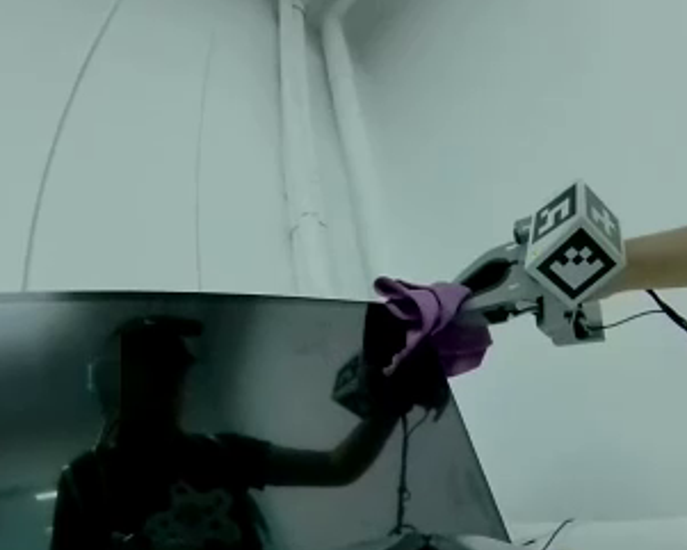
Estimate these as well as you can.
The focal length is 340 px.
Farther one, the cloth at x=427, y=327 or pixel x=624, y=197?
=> pixel x=624, y=197
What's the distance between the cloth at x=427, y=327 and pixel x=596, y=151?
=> 73.8 centimeters
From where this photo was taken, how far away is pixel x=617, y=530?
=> 41.9 centimeters
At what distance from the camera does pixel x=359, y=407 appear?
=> 27.2 centimeters
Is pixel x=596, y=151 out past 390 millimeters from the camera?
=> yes
